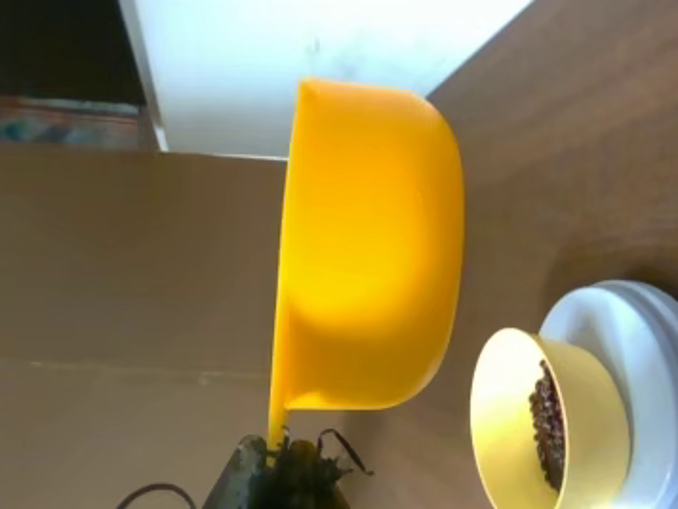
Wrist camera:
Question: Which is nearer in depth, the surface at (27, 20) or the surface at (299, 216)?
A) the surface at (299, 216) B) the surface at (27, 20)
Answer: A) the surface at (299, 216)

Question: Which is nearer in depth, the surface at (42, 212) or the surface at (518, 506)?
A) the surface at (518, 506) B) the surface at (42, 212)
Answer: A) the surface at (518, 506)

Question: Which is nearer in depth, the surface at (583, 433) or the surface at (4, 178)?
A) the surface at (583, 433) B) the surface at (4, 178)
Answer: A) the surface at (583, 433)

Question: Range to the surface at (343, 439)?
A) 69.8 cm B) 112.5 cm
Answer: B) 112.5 cm

